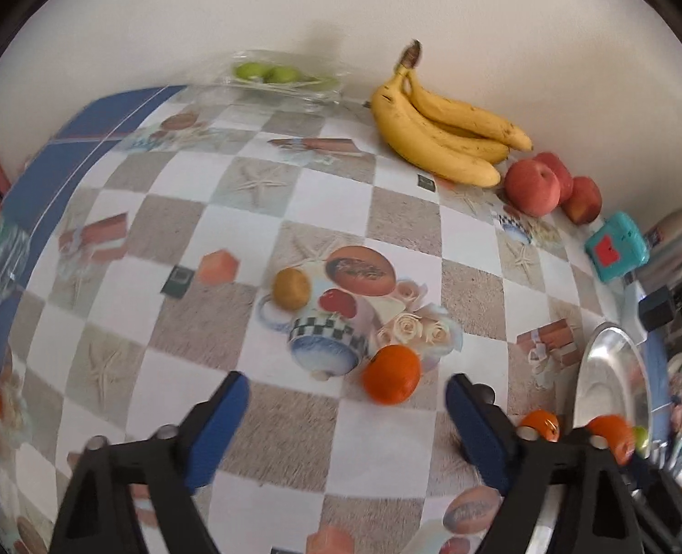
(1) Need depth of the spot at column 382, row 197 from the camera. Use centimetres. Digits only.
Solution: 24.8
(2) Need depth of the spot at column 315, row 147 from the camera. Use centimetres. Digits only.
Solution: 27.2
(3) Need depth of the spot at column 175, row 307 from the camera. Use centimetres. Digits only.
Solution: 16.9
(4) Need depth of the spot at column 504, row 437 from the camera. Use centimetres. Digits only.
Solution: 6.2
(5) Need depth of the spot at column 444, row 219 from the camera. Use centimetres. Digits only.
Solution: 25.0
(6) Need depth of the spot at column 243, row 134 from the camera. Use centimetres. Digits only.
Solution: 26.9
